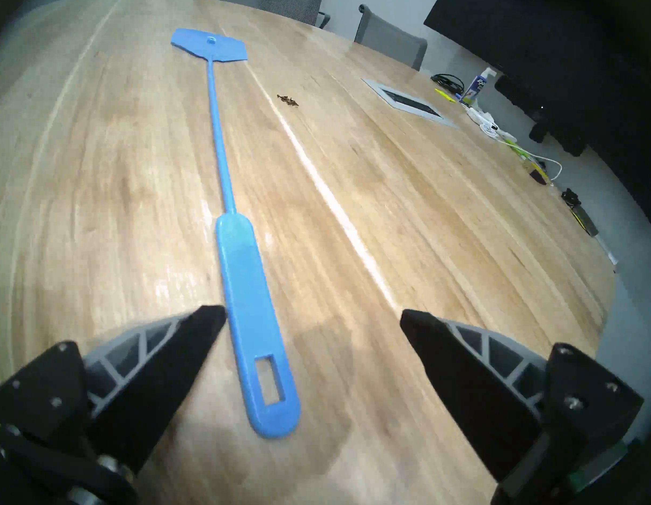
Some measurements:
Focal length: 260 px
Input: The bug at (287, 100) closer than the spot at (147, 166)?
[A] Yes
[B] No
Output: [B] No
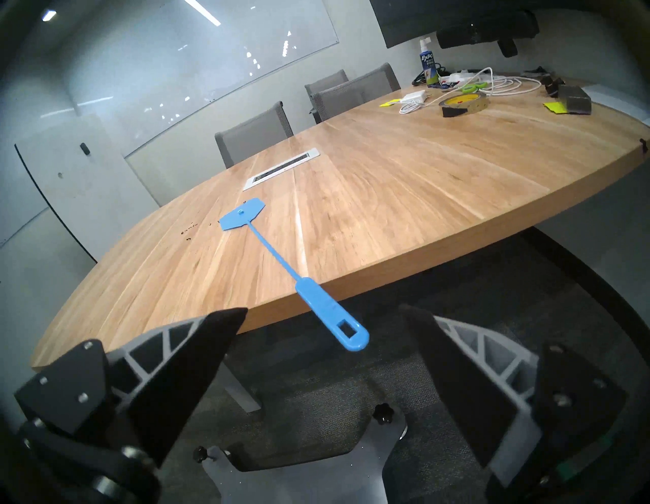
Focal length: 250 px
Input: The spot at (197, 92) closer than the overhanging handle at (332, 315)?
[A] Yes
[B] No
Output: [B] No
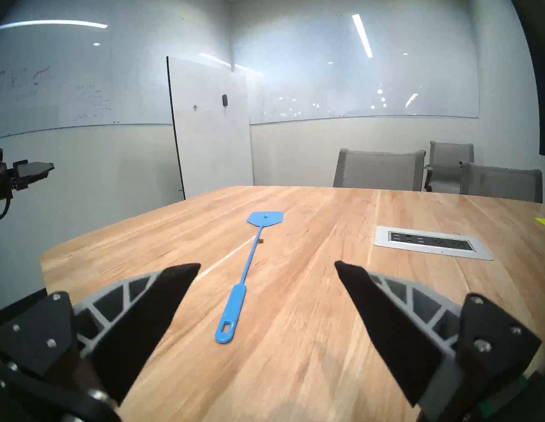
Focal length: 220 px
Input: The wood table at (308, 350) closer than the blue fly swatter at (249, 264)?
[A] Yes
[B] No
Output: [A] Yes
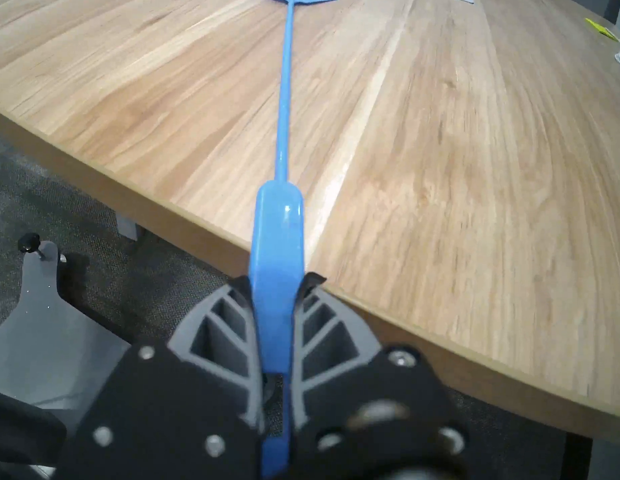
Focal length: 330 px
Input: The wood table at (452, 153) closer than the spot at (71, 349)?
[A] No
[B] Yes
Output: [B] Yes
